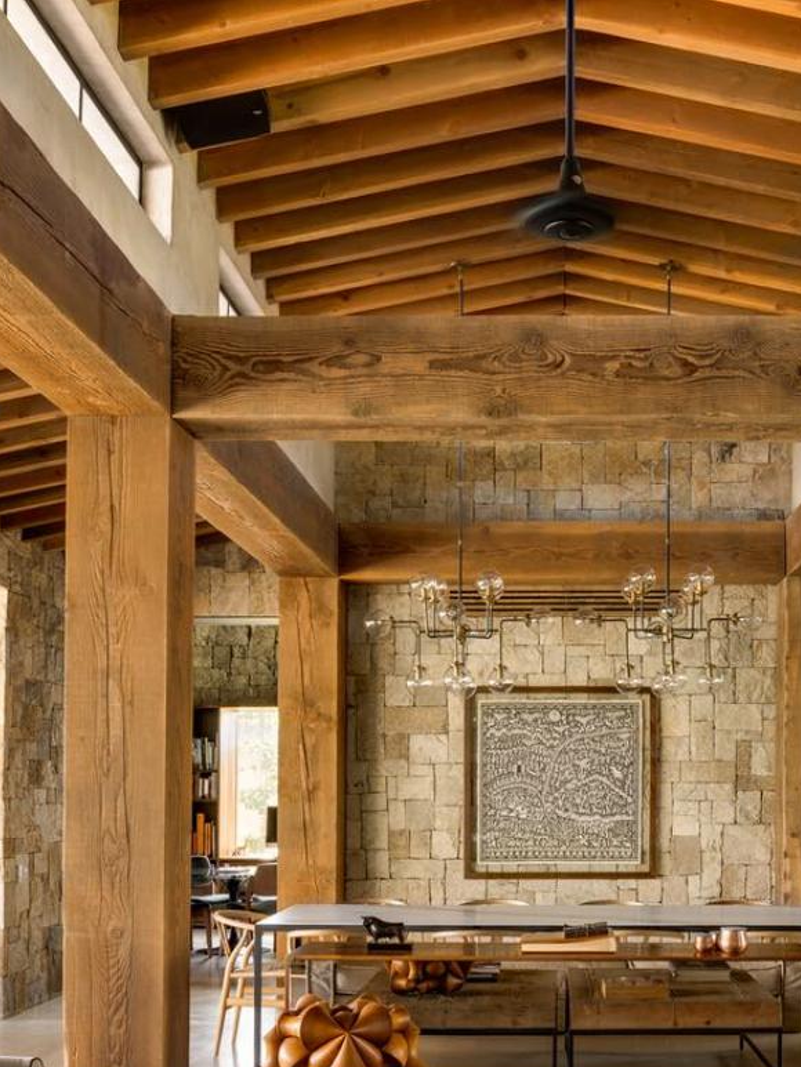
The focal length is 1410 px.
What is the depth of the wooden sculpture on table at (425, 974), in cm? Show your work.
Endpoints: (389, 976), (468, 976)
Real size: about 33.4 cm
Size in pixels = 468 - 389 = 79 px
Distance = focal length * real size / size in pixels = 1410 * 33.4 / 79 = 596.1 cm
